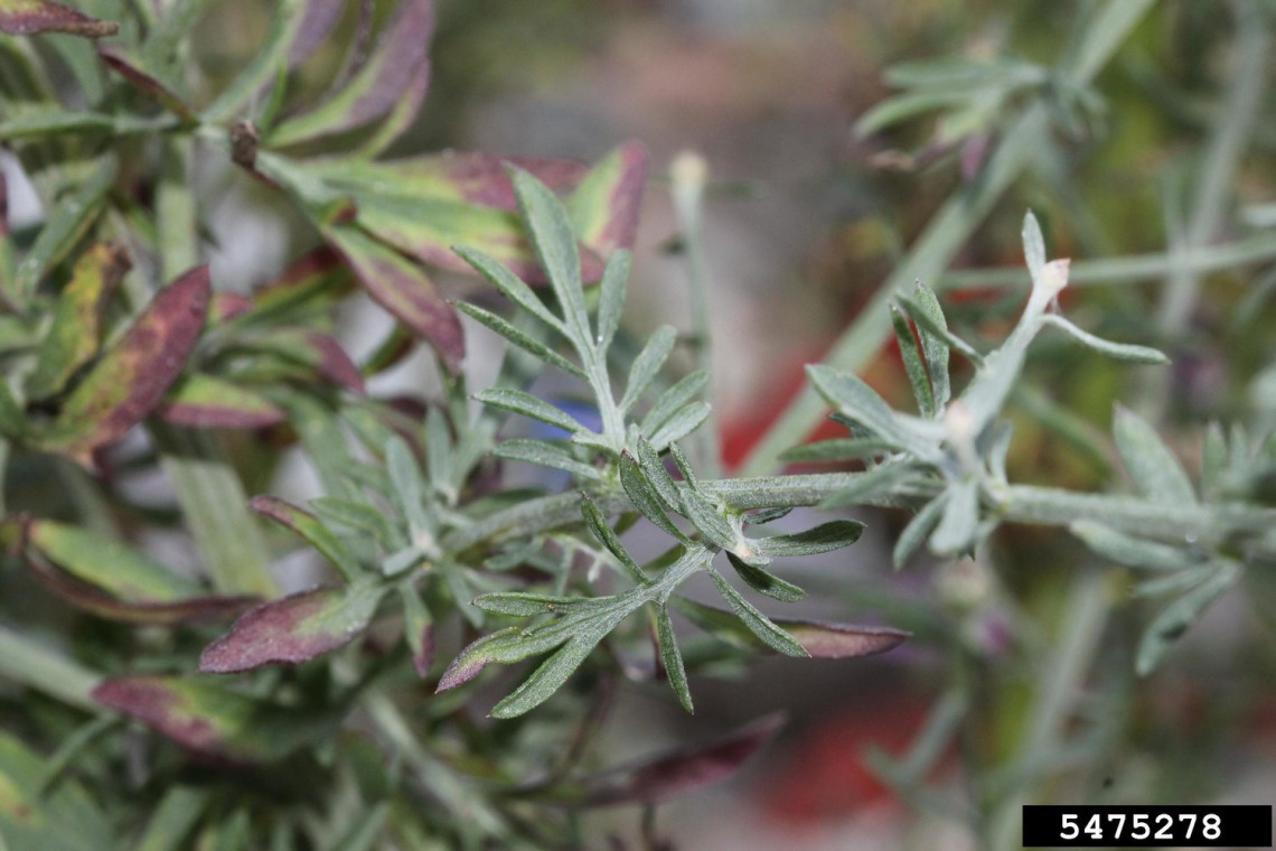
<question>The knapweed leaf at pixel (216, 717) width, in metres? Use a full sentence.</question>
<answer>The width of the knapweed leaf at pixel (216, 717) is 0.008 metres.</answer>
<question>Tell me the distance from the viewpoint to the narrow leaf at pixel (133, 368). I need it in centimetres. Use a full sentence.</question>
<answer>The estimated depth of the narrow leaf at pixel (133, 368) from the camera is 17.7 centimetres.</answer>
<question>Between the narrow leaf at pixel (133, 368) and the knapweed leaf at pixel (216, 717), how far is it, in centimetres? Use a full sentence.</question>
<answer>The vector from the knapweed leaf at pixel (216, 717) to the narrow leaf at pixel (133, 368) has a length of 3.9 centimetres.</answer>
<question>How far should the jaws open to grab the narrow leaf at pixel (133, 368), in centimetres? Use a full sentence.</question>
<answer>The breadth of the narrow leaf at pixel (133, 368) is about 0.7 centimetres.</answer>
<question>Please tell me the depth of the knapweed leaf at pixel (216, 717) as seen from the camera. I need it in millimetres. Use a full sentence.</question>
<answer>In this image, the depth of the knapweed leaf at pixel (216, 717) is roughly 187 millimetres.</answer>
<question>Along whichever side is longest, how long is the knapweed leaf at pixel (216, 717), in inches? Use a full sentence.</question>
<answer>From one end to the other, the knapweed leaf at pixel (216, 717) is roughly 1.0 inches.</answer>
